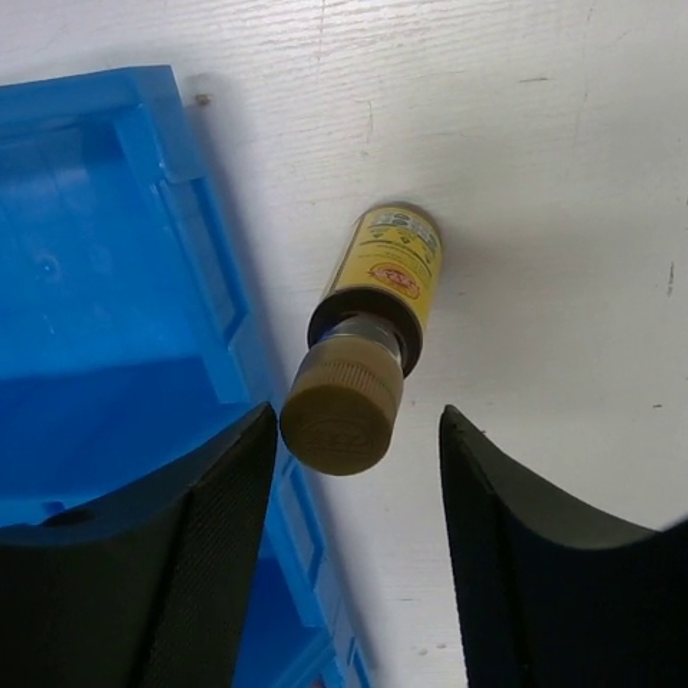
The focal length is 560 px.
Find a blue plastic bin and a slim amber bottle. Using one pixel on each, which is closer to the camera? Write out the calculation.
Blue plastic bin: pixel (91, 337), depth ≈ 31.2 cm
Slim amber bottle: pixel (369, 321), depth ≈ 16.9 cm
Depths: 16.9 < 31.2
Answer: slim amber bottle
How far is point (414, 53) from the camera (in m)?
0.23
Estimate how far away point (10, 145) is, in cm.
26.6
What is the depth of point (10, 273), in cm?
30.0
